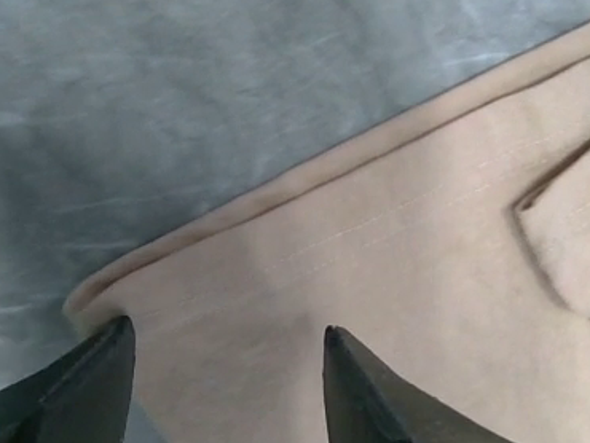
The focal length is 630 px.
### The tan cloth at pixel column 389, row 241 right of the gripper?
yes

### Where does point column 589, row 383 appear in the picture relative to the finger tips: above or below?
below

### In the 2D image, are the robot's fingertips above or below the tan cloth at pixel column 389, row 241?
below

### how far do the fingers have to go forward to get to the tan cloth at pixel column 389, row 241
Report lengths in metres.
around 0.027 m

